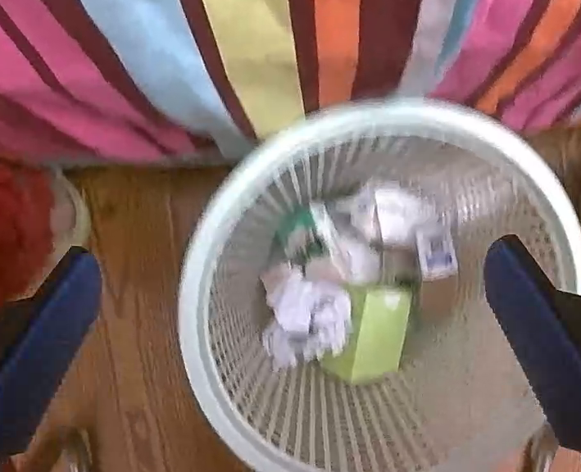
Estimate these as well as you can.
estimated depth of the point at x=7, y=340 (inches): 3.1
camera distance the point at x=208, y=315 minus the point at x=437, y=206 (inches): -4.5
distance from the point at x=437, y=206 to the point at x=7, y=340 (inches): 14.8
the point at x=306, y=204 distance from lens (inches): 17.0
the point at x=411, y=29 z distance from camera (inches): 7.0
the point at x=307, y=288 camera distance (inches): 15.8
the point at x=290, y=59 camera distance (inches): 7.7
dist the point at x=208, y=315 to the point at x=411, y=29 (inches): 7.7
